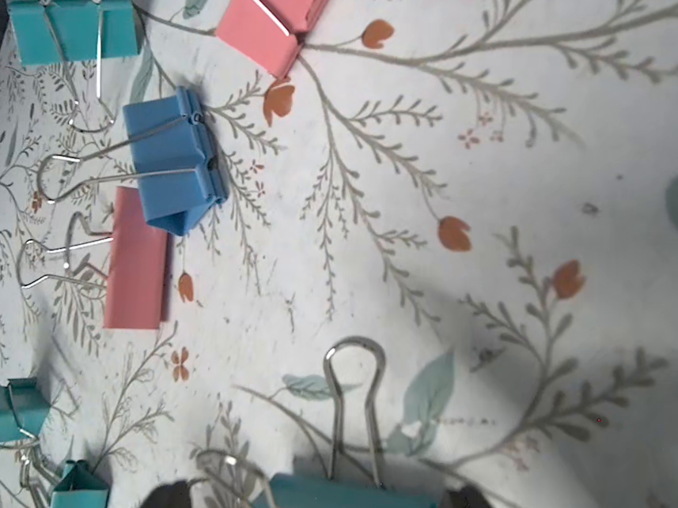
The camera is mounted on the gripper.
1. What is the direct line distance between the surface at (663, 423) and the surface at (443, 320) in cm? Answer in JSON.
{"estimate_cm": 4.6}
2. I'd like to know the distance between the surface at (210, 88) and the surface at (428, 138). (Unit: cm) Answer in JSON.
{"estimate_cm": 10.2}
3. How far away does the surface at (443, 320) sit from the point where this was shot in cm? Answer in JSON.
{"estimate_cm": 12.7}
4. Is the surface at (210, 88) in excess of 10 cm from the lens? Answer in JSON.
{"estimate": true}
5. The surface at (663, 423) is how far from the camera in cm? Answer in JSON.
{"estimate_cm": 9.8}
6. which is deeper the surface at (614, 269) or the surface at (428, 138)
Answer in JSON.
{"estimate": "surface at (428, 138)"}
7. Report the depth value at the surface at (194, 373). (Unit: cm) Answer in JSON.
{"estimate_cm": 18.6}
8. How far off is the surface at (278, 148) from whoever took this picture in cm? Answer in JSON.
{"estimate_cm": 17.0}
